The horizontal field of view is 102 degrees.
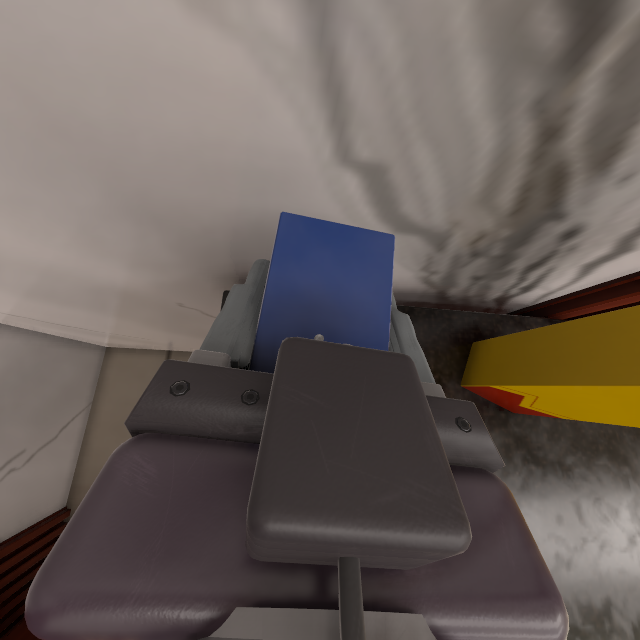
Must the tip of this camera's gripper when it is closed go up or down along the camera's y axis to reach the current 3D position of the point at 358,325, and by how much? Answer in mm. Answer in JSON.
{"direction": "down", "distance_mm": 21}

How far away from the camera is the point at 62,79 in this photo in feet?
0.37

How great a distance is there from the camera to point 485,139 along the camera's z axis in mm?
133

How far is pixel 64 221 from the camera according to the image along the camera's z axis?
8.56 inches

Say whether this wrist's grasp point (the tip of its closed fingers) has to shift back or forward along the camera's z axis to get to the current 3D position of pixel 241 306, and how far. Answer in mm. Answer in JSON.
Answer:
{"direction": "back", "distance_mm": 49}

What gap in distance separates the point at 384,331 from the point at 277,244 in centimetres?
5.8

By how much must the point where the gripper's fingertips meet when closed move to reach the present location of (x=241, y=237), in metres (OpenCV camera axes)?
(-0.071, -0.056, 0.073)

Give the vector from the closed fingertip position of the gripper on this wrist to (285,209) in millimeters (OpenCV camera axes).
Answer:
(-26, -65, 34)

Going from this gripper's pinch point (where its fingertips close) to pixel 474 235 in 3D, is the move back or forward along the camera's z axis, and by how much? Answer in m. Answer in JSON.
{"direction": "forward", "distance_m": 0.056}

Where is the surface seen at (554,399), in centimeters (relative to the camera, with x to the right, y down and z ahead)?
(20.6, 7.0, 22.4)

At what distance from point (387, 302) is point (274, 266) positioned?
0.164 feet

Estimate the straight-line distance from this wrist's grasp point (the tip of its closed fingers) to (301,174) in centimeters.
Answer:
7.3

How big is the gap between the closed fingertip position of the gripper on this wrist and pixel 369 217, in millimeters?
82

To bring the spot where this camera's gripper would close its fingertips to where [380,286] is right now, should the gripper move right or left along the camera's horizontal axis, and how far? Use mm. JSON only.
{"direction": "right", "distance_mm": 26}

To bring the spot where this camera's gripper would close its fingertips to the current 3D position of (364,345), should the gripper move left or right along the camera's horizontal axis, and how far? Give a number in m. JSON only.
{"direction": "right", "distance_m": 0.018}

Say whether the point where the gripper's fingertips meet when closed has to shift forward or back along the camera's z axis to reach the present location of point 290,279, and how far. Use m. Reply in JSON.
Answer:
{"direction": "back", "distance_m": 0.052}

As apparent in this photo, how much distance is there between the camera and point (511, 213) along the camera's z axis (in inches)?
7.32

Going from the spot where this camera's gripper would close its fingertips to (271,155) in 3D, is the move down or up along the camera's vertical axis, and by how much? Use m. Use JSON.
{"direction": "up", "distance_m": 0.076}

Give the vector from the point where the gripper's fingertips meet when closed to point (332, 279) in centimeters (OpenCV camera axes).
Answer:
(0.5, 0.1, -4.9)

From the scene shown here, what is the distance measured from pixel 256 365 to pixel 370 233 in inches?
3.01
